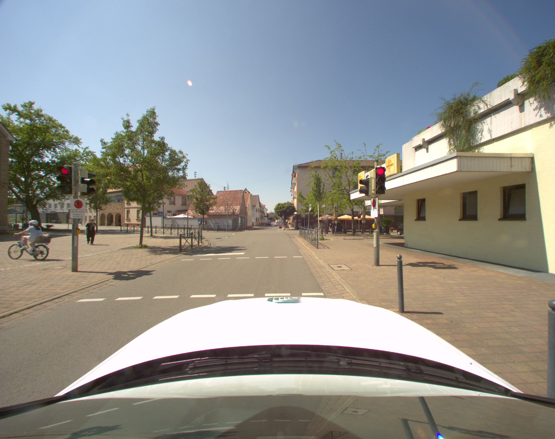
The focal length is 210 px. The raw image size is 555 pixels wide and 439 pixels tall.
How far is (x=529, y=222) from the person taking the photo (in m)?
5.61

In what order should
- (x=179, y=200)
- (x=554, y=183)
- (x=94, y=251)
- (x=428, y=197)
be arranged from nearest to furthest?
(x=554, y=183)
(x=428, y=197)
(x=94, y=251)
(x=179, y=200)

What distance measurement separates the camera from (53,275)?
5.84 metres

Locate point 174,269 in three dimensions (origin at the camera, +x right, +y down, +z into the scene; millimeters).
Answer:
(-3469, 1632, 6766)

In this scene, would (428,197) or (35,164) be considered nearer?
(428,197)

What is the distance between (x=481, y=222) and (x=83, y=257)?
15192 mm

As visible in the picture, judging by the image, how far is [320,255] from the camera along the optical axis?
857cm

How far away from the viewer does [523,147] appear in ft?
19.0

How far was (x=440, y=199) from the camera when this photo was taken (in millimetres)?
8558

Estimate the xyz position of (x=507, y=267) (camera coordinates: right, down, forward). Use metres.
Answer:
(6.32, 1.35, 5.80)

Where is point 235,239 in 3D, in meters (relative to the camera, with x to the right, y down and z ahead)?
(-4.17, 1.89, 18.92)

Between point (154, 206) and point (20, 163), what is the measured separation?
2024 centimetres

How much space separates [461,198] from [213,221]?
106 ft

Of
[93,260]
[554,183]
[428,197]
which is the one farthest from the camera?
[428,197]

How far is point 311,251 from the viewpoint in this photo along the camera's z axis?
9.83m

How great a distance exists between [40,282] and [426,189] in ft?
44.2

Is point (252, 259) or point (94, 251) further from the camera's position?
point (94, 251)

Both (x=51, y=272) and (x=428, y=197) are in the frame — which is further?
(x=428, y=197)

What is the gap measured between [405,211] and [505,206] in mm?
4463

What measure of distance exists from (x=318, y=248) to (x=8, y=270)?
1115cm

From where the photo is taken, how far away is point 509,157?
556cm

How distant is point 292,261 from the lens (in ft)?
24.8

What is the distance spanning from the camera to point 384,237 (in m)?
16.4
